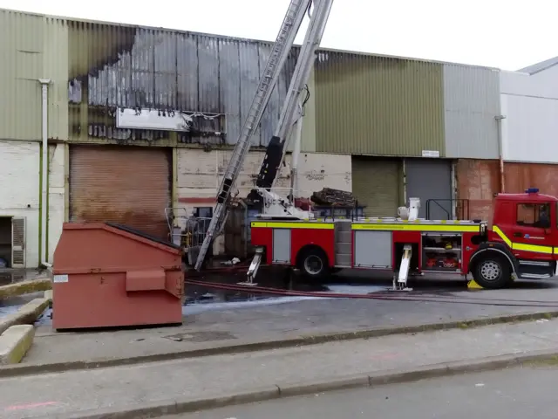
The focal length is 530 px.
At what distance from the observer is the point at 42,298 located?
1148 centimetres

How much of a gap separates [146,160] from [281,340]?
15031mm

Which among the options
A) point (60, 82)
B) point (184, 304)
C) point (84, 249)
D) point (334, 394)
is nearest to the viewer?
point (334, 394)

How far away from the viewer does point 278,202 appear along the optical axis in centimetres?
1622

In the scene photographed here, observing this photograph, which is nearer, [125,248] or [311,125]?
[125,248]

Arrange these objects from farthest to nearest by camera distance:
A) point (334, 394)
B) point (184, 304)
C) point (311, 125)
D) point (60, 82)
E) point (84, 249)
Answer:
point (311, 125), point (60, 82), point (184, 304), point (84, 249), point (334, 394)

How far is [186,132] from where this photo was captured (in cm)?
2112

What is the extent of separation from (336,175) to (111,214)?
31.6 feet

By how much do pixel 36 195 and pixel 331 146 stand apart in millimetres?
12109

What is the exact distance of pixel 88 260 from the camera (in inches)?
320

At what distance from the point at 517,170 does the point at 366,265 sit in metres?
16.2

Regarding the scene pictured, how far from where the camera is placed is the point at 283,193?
20516 millimetres

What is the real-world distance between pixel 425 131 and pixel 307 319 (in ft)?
58.6

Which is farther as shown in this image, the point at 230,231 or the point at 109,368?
the point at 230,231

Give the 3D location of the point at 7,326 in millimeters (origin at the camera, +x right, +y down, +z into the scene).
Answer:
(-4158, 1782, 8094)

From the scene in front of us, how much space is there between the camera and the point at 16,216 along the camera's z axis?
18938mm

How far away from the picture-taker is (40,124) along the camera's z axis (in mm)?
19219

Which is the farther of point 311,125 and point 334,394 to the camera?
point 311,125

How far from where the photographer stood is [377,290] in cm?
1317

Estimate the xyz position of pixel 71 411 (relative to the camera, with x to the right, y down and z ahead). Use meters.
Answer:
(-1.95, 1.89, 4.96)

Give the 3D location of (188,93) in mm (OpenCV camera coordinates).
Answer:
(-3625, -4640, 21234)

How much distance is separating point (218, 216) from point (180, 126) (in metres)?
5.92

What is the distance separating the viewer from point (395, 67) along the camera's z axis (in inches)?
971
